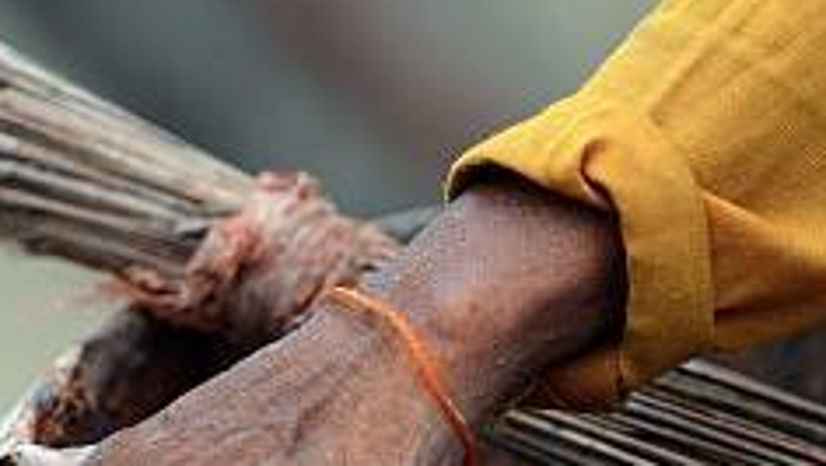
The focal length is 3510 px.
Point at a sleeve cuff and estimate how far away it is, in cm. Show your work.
Position in the image: (645, 222)
Endpoints: (568, 99), (666, 369)
Size in the image = √((666 - 568)² + (369 - 99)²) = 287 px
Real size ≈ 6.2 cm
Distance from the camera = focal length × real size / size in the image = 3510 × 6.2 / 287 = 75.8 cm
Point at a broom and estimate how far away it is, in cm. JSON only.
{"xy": [677, 432], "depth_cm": 90.8}
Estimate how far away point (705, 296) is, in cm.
77.0
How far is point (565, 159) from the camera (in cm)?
75.6
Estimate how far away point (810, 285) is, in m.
0.789
